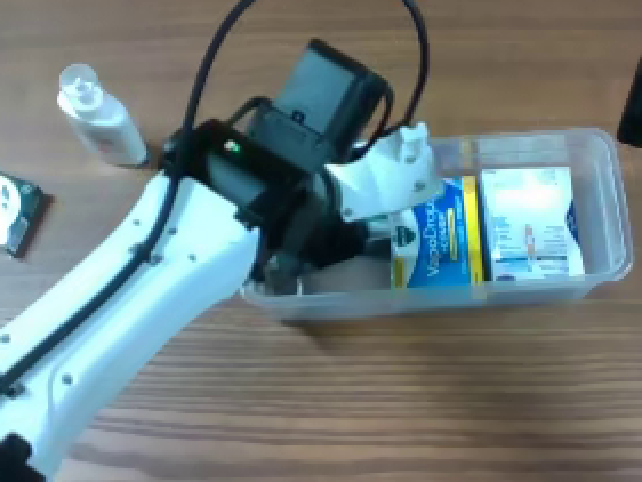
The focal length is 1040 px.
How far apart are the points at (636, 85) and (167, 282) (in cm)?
37.9
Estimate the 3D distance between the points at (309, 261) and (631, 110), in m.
0.25
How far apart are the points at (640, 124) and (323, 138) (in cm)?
24.8
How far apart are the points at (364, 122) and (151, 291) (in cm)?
20.7
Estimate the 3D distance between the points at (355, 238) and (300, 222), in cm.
15.3
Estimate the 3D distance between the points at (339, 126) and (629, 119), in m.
0.22
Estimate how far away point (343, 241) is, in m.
0.74
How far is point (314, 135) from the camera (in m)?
0.61
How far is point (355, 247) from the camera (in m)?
0.73
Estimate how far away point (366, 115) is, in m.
0.65
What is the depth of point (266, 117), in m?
0.62
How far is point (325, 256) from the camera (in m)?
0.74
